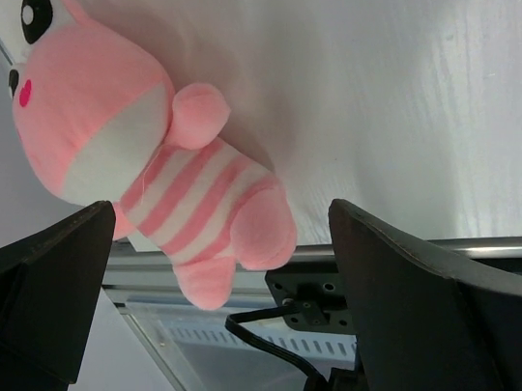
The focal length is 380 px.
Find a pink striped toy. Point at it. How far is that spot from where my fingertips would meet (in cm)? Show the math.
Where the fingertips would meet: pixel (220, 210), depth ≈ 14.9 cm
Pink striped toy: pixel (108, 132), depth ≈ 18.1 cm
Forward = object depth − fingertip depth = 18.1 − 14.9 = 3.2 cm
Right of the fingertips ≈ -5.3 cm
Down from the fingertips ≈ -3.3 cm
Distance = √(forward² + right² + down²) = √(3.2² + (-5.3)² + (-3.3)²) = 7.0 cm
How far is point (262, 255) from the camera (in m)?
0.183
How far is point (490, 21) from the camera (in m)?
0.162
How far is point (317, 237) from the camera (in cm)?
26.8
